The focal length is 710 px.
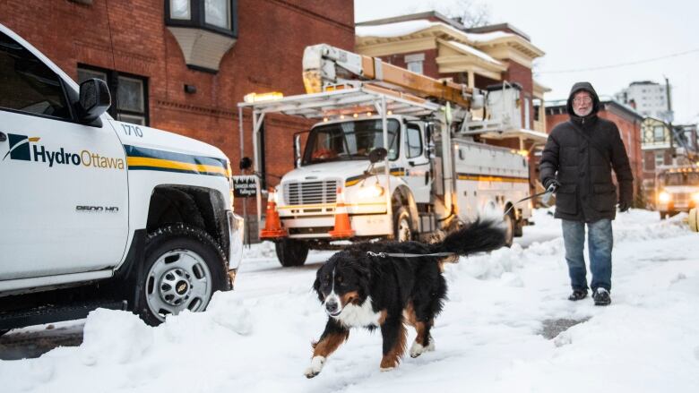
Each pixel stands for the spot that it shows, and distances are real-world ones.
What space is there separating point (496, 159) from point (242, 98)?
6.96 metres

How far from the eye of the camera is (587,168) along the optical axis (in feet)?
23.4

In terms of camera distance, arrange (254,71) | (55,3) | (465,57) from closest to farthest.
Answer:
(55,3) < (254,71) < (465,57)

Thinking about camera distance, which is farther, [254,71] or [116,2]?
[254,71]

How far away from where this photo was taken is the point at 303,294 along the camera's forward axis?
24.4 ft

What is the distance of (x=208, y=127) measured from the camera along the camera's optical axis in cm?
1784

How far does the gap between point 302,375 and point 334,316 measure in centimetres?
64

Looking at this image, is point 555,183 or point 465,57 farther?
point 465,57

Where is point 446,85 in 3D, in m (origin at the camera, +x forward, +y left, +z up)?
(16.19, -2.22, 2.53)

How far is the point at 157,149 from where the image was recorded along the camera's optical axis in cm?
569

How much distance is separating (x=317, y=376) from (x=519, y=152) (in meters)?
14.8

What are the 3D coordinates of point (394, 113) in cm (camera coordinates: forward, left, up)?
(1380, -88, 162)

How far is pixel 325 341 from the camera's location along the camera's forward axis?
436 cm

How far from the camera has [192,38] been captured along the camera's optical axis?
17078 mm

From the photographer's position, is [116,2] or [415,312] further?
[116,2]

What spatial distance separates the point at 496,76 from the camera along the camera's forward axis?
37625 millimetres

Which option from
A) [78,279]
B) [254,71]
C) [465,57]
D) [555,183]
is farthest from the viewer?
[465,57]

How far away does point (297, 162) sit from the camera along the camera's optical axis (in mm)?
13422

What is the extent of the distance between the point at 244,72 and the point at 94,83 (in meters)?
14.4

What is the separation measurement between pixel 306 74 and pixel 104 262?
26.5ft

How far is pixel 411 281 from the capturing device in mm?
4914

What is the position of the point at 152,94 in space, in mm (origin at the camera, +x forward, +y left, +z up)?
(16344, 4528, 2352)

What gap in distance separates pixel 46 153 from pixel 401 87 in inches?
418
